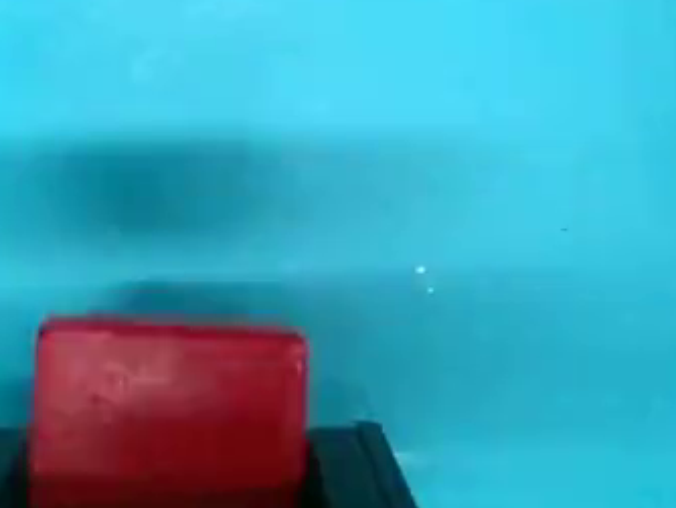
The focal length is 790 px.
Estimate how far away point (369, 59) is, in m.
0.211
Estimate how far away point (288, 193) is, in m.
0.218
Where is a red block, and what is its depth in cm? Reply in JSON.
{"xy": [171, 458], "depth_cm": 12.5}
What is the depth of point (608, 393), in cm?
23.6
